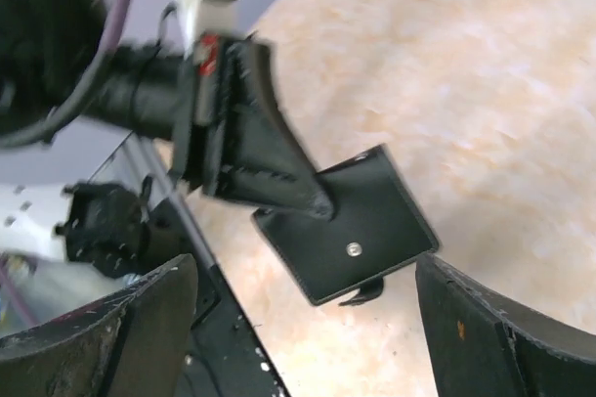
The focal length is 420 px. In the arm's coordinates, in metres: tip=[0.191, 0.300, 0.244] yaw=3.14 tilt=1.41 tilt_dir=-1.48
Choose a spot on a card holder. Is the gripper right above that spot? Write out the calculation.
Card holder: at (339, 253)
Going straight down, the gripper lands at: (463, 359)
Error right in the picture: about -0.047 m
Error up in the picture: about 0.057 m
Picture right, in the arm's axes = (cos(yaw), sin(yaw)) = (cos(3.14), sin(3.14)) = (-1.000, 0.002)
Picture up, in the arm's axes = (-sin(yaw), cos(yaw)) = (-0.002, -1.000)
Move = error right * picture right + error up * picture up = -0.047 * (-1.000, 0.002) + 0.057 * (-0.002, -1.000) = (0.047, -0.057) m
New position = tip + move = (0.191, 0.300) + (0.047, -0.057) = (0.238, 0.243) m
Length of the move = sqrt(0.047^2 + (-0.057)^2) = 0.074 m
Lined up (within 0.02 m)? 0.074 >= 0.02, so no
